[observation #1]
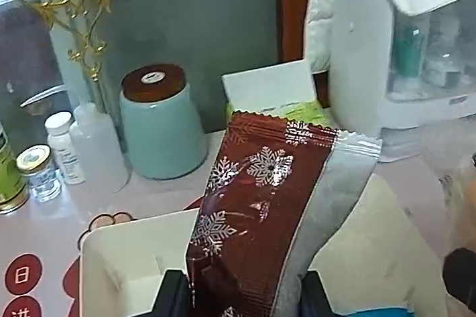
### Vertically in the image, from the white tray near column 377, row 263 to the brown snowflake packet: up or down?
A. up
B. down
A

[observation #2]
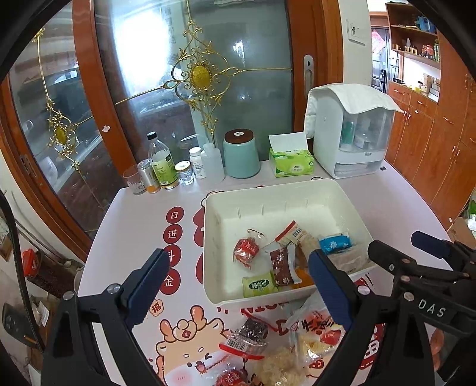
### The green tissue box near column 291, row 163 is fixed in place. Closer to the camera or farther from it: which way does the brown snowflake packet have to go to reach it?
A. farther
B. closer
A

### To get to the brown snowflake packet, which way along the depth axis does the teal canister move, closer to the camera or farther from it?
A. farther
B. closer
B

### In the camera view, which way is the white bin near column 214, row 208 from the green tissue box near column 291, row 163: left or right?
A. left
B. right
A

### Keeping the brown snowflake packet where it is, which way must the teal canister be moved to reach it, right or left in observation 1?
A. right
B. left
A

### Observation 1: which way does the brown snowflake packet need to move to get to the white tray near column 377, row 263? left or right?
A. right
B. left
A

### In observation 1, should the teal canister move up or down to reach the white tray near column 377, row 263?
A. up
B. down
B

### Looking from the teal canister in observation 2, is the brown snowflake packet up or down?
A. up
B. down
B

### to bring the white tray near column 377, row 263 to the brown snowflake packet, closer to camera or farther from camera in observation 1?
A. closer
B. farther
A

